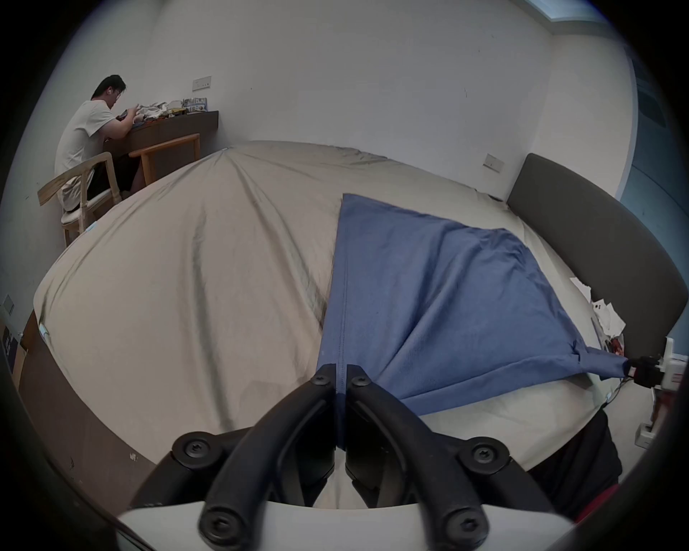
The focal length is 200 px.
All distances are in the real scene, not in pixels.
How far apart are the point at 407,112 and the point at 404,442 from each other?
4.804 feet

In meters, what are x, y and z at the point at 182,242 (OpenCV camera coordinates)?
(-0.284, -0.060, 0.280)

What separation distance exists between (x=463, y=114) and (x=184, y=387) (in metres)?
1.68

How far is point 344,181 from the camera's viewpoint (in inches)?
24.60

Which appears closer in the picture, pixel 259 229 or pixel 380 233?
pixel 259 229

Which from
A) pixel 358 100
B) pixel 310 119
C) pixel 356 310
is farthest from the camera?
pixel 310 119

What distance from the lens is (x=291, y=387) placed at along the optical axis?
169 mm

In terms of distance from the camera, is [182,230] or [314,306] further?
[182,230]

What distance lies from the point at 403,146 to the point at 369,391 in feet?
4.69

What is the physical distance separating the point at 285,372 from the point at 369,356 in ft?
0.28

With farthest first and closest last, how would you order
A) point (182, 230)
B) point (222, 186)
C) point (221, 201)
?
point (222, 186) > point (221, 201) > point (182, 230)

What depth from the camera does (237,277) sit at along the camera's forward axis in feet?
0.83

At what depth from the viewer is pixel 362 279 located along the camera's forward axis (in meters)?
0.28

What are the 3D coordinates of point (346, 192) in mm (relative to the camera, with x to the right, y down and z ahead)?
(3, -223, 514)

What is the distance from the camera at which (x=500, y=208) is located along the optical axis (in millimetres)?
1010

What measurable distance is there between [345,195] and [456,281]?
1.135ft

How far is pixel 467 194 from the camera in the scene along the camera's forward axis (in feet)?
3.22

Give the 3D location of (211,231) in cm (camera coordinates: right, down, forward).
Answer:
(-24.3, -8.3, 31.5)

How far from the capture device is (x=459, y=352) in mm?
223

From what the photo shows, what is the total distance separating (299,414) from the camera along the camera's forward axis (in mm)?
61

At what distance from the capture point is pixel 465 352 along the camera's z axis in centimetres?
22.3

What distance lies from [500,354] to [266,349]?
1.009 feet

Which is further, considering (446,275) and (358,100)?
(358,100)
